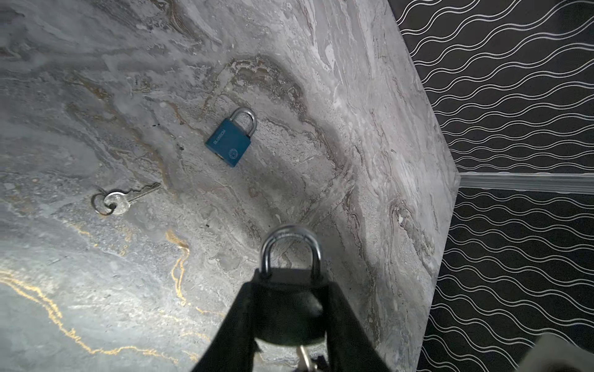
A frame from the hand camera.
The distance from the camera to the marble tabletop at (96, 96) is 16.9 centimetres.
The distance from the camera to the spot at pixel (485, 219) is 65.6 centimetres.
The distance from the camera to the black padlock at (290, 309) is 8.0 centimetres.
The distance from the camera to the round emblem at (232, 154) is 22.3 centimetres.
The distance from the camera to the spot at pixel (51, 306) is 15.6 centimetres.
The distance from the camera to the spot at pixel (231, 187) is 23.7 centimetres.
